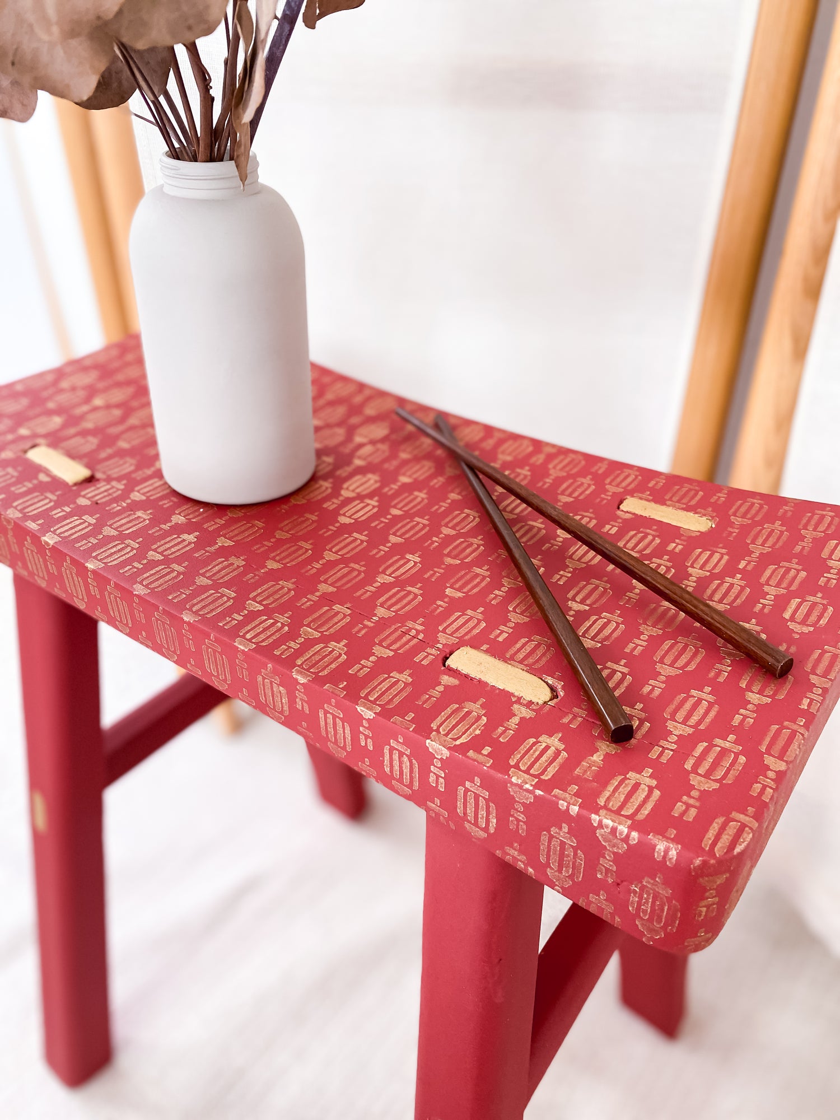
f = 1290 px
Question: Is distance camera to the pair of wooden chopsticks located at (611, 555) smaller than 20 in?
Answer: No

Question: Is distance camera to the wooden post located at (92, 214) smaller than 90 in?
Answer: Yes

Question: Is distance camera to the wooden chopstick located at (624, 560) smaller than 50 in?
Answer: Yes

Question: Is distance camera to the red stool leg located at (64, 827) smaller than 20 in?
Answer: No

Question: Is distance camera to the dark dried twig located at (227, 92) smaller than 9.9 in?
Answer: No

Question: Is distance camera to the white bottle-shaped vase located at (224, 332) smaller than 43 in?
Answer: Yes

